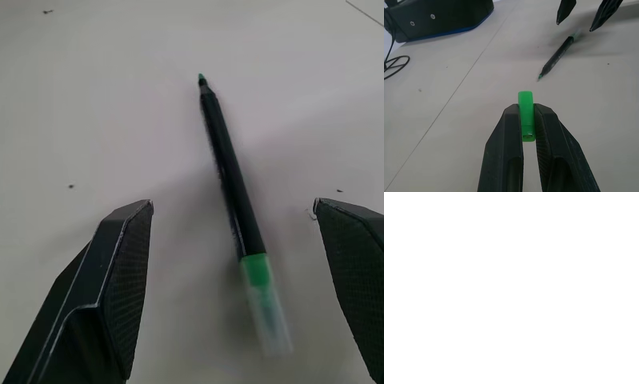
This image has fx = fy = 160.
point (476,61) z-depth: 30.3 cm
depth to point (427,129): 20.8 cm
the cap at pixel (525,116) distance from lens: 9.1 cm
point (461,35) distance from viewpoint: 44.3 cm
